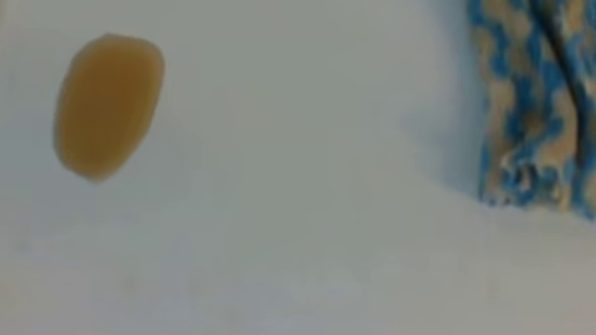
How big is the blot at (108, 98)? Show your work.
Real size ≈ 6.4 cm
Opposite edges: (82, 176), (129, 36)
Apparent size = √((129 − 82)² + (176 − 36)²) = 148 px
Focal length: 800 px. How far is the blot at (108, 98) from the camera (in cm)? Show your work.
Distance = focal length × real size ÷ apparent size = 800 × 6.4 ÷ 148 = 34.6 cm
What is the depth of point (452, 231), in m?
0.300
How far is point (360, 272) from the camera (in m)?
0.310
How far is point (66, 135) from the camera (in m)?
0.357
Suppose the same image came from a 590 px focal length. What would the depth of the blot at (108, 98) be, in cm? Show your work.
Distance = focal length × real size ÷ apparent size = 590 × 6.4 ÷ 148 = 25.5 cm
